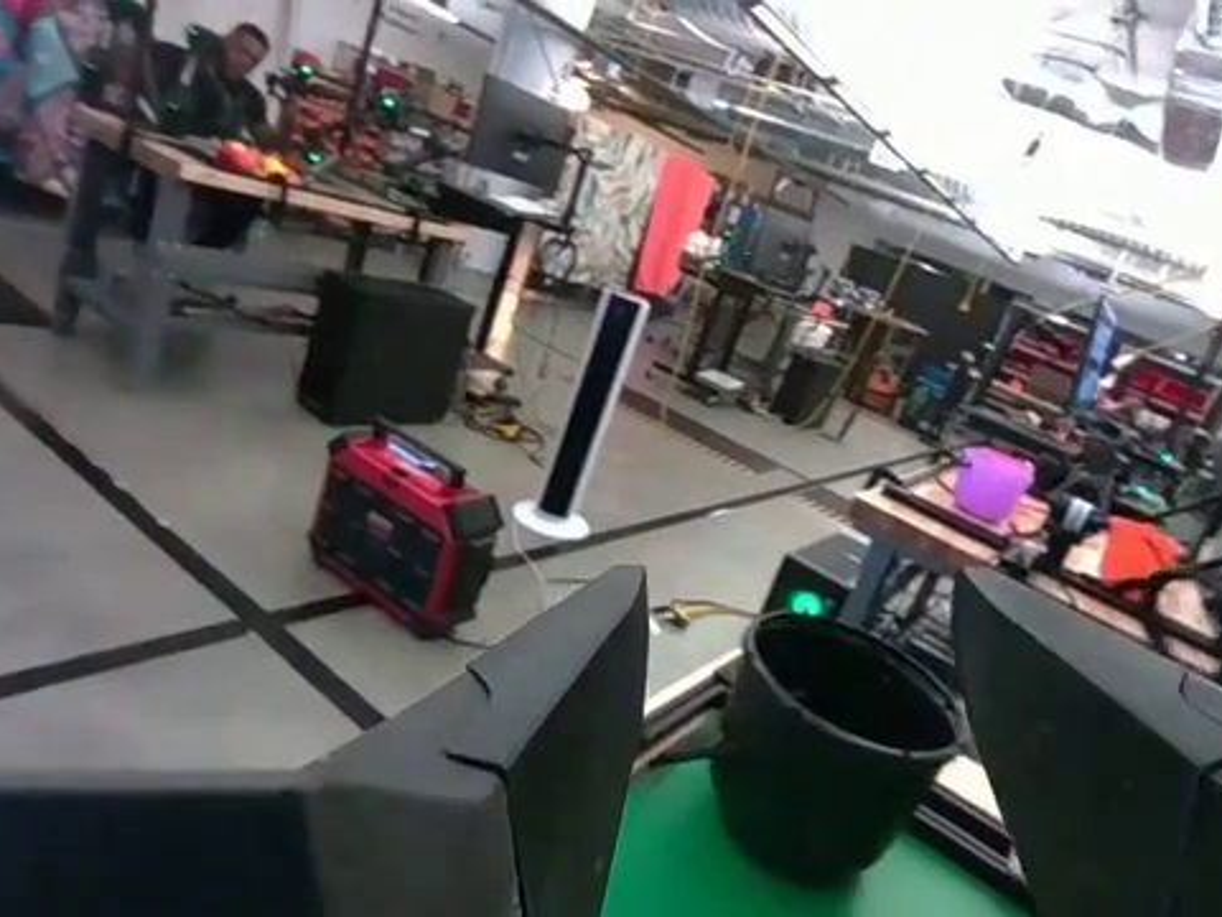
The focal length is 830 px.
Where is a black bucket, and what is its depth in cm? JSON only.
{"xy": [823, 663], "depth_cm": 69.0}
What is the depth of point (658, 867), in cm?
55.0
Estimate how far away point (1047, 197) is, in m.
5.101
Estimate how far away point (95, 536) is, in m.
2.069
